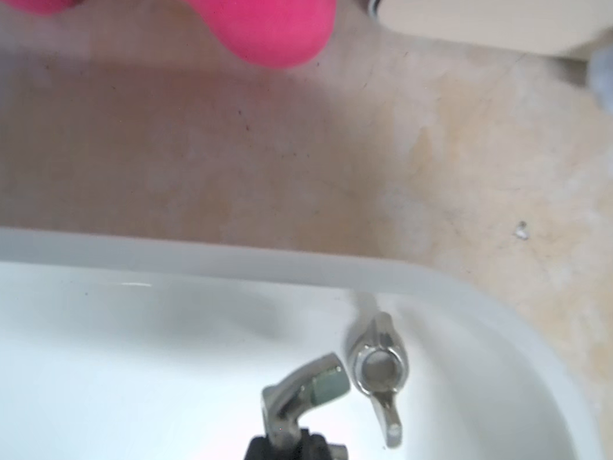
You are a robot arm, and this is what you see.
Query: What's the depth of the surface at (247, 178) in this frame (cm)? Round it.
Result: Around 13 cm.
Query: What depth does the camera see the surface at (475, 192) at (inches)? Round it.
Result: Around 6 in.
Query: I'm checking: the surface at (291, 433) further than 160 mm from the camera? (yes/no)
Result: No.
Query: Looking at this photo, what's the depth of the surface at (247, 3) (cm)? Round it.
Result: Around 8 cm.
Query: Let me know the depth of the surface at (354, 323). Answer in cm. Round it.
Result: Around 13 cm.
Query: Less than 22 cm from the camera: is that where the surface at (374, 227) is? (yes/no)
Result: Yes.
